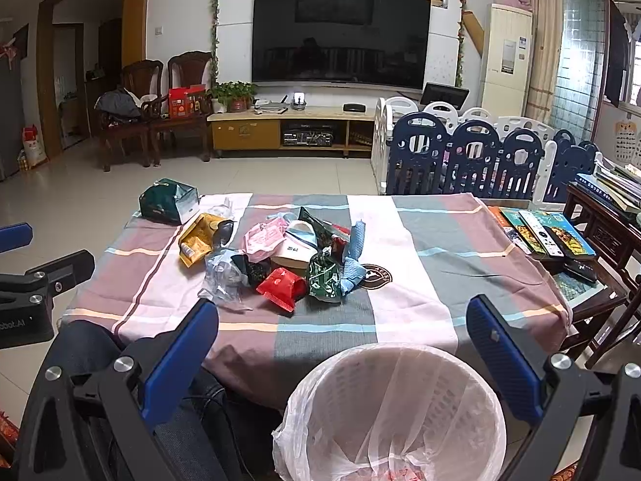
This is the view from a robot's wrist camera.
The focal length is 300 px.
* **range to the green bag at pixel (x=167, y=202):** 660 mm
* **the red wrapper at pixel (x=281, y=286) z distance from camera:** 474 mm
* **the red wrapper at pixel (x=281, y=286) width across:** 61 mm
